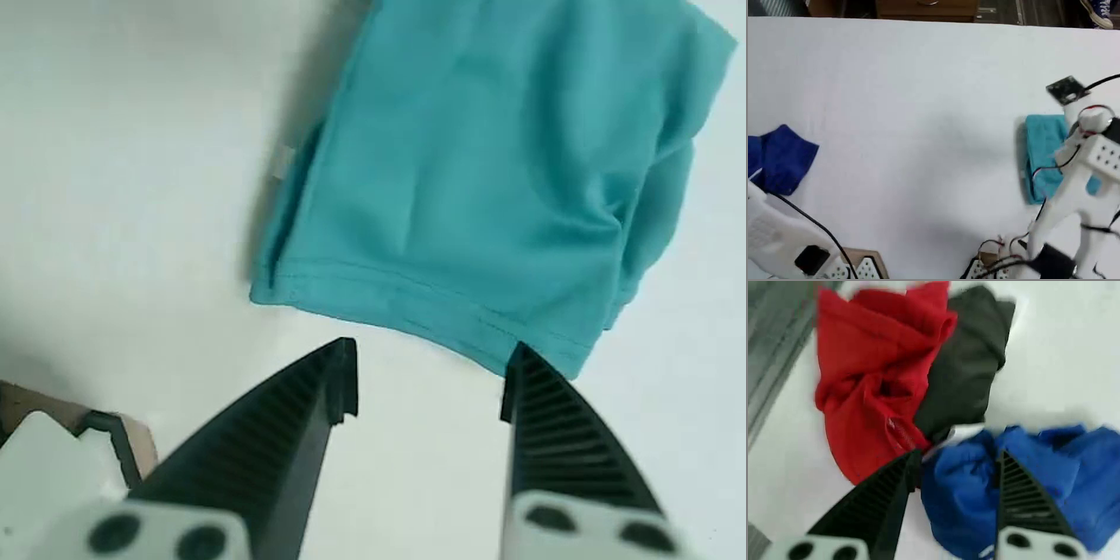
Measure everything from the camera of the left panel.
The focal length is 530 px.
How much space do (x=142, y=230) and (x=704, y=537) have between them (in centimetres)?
35.3

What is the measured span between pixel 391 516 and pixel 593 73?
0.752ft

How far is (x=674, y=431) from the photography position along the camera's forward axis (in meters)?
0.287

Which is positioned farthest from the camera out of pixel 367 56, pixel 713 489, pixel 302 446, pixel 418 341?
pixel 713 489

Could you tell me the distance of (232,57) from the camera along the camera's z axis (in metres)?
0.205

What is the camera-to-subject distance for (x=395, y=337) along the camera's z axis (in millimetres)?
250

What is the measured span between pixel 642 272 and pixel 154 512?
224 mm

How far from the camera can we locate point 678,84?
0.656ft

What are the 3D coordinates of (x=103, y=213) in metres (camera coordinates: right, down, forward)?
(-0.107, -0.026, 0.217)

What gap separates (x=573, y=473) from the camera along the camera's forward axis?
0.283ft

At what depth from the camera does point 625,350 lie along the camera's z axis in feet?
0.877

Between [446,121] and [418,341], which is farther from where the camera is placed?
[418,341]

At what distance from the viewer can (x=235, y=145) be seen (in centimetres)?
21.5

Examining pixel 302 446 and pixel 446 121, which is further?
pixel 446 121

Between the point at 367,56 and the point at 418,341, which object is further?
the point at 418,341

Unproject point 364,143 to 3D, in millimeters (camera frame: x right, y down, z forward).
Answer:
(-3, -52, 201)

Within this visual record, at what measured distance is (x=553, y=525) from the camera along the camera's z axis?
0.242 feet

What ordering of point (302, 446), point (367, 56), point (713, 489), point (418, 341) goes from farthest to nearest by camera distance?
point (713, 489)
point (418, 341)
point (367, 56)
point (302, 446)

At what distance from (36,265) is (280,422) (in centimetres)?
17.0

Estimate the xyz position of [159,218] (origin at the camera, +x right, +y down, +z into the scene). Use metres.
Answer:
(-0.087, -0.025, 0.220)

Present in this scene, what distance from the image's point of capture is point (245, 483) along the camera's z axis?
0.086 m

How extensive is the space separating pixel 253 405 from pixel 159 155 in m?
0.143

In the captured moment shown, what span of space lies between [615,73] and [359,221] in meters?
0.111
